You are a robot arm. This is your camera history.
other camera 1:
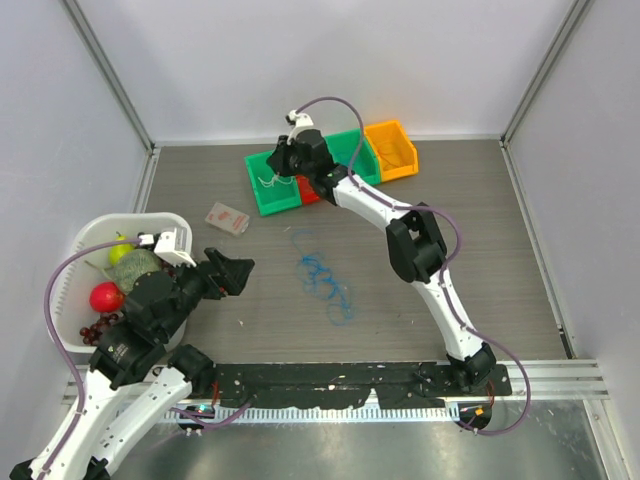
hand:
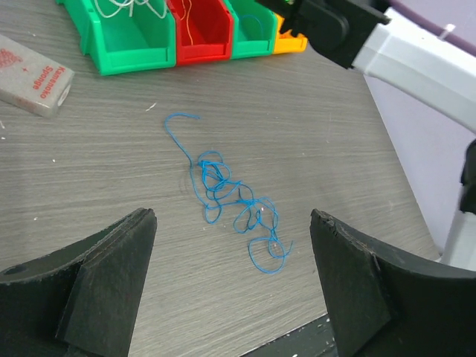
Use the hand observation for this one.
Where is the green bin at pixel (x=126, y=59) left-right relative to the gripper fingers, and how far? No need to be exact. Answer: Close to 6 inches left.
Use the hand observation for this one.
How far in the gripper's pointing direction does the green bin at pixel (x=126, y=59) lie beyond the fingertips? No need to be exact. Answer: 12 inches more.
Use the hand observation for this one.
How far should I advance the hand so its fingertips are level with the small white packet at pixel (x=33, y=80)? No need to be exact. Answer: Around 9 inches forward.
